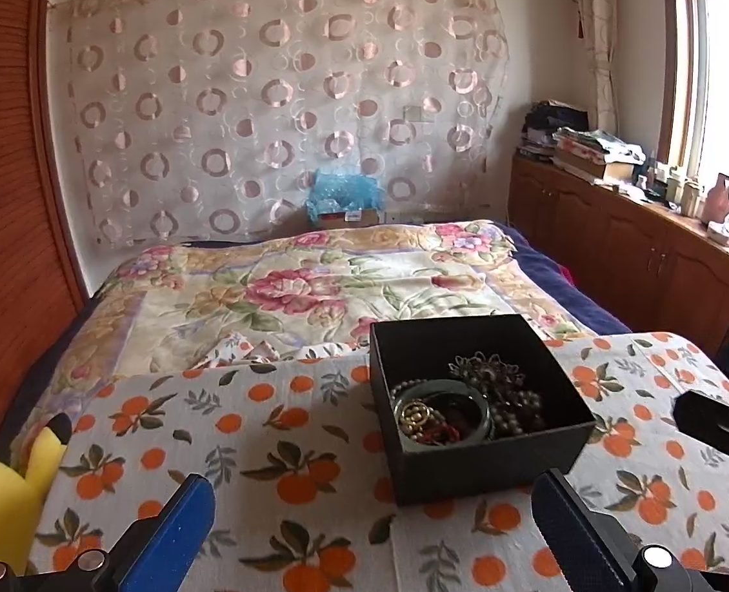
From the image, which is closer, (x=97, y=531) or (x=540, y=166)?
(x=97, y=531)

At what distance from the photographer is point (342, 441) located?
27.0 cm

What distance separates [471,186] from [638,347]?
192.4cm

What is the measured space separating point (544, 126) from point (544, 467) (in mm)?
2148

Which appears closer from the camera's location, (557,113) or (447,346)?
(447,346)

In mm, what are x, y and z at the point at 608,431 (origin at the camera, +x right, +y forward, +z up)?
(201, 268, -103)

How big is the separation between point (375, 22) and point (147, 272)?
1.58 m

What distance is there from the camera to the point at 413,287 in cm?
110.0

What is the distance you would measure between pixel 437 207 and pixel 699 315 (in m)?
1.47

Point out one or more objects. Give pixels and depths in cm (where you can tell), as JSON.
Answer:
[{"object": "floral quilt", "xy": [311, 293], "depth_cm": 107.4}, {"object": "black open box", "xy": [504, 461], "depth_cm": 20.8}, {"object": "green bangle", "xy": [443, 413]}, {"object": "cluttered wooden cabinet", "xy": [666, 235], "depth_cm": 116.9}]

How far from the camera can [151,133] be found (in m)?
1.68

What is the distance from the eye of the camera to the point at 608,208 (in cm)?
146.8

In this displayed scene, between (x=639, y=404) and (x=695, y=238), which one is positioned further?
(x=695, y=238)

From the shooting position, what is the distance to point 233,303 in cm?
104.2

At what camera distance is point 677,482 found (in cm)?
21.4

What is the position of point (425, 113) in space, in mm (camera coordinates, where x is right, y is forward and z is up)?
(309, 1930, 978)

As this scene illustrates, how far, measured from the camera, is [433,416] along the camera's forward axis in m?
0.27

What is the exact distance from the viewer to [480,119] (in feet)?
6.46
